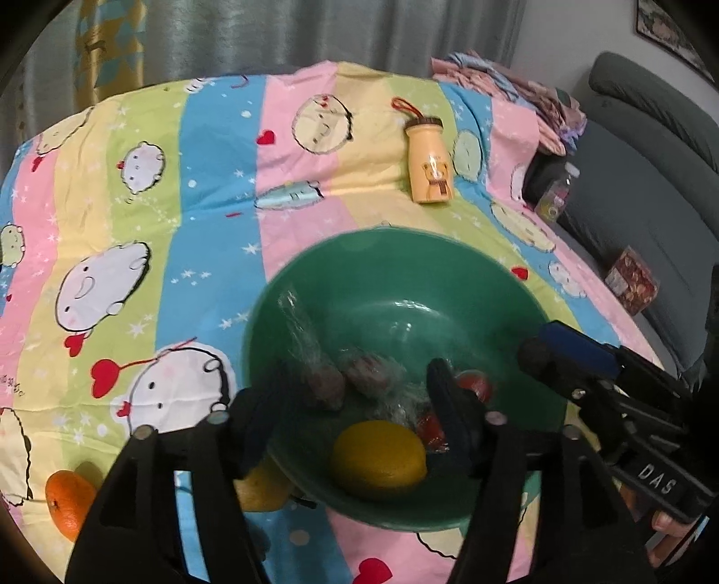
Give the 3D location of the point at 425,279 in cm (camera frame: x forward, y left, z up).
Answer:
(23.9, -5.7, 1.3)

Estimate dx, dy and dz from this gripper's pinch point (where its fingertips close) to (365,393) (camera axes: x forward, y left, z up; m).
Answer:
(0.059, -0.004, -0.037)

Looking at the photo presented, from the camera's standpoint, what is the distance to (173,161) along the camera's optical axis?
0.292m

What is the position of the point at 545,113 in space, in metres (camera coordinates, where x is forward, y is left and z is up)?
(0.426, -0.426, 0.416)

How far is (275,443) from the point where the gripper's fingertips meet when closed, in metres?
0.055

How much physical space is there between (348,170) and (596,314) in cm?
46.8

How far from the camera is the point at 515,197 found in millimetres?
565

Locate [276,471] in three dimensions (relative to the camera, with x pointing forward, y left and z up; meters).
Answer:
(0.123, 0.046, -0.097)

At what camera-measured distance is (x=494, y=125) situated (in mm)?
449

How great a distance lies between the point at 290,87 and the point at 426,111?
0.235 metres

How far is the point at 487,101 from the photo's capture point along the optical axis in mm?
436

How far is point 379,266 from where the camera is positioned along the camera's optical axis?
22.9 cm

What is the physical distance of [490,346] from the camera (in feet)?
0.740

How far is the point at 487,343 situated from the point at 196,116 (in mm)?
457

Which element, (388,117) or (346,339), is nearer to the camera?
(346,339)

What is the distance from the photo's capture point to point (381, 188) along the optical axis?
17.32 inches

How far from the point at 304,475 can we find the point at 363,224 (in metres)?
0.302

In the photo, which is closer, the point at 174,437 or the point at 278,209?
the point at 174,437

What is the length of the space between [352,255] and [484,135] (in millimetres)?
472

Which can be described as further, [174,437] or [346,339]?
[346,339]

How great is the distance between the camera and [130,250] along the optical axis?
268 millimetres

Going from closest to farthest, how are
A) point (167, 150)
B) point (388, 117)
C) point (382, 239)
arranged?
point (382, 239) → point (167, 150) → point (388, 117)

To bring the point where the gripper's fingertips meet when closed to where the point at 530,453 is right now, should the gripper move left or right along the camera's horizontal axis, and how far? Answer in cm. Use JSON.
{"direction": "right", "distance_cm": 5.1}

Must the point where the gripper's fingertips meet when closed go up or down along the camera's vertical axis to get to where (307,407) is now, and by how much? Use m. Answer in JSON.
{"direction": "down", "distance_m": 0.043}

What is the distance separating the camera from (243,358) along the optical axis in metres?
0.131

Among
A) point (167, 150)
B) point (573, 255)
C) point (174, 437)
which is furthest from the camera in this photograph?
point (573, 255)

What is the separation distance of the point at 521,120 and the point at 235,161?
571mm
